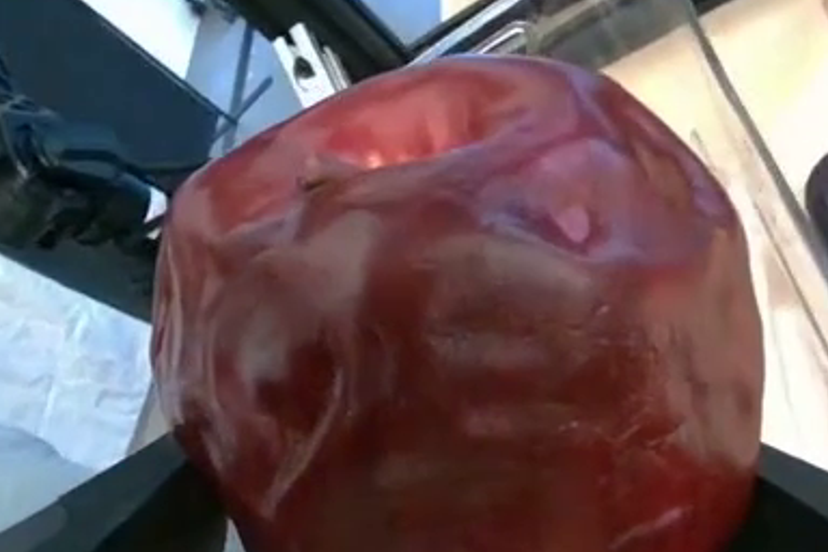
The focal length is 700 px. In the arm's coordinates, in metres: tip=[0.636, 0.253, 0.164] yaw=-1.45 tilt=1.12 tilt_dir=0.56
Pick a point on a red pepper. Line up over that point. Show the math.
Red pepper: at (458, 330)
Spot straight below the gripper: (460, 440)
Gap right in the picture: about 0.025 m
Gap up in the picture: about -0.008 m (measured parallel to the ground, though from here the point appears above the landing spot)
Picture right, in the arm's axes = (cos(yaw), sin(yaw)) = (cos(-1.45), sin(-1.45)) = (0.121, -0.993)
Picture up, in the arm's axes = (-sin(yaw), cos(yaw)) = (0.993, 0.121)
Move = gap right * picture right + gap up * picture up = 0.025 * (0.121, -0.993) + (-0.008) * (0.993, 0.121) = (-0.005, -0.026) m
Goal = tip + move = (0.636, 0.253) + (-0.005, -0.026) = (0.631, 0.227) m
Length of the move = sqrt((-0.005)^2 + (-0.026)^2) = 0.026 m
Lined up to begin with (within 0.02 m)? 0.026 >= 0.02, so no
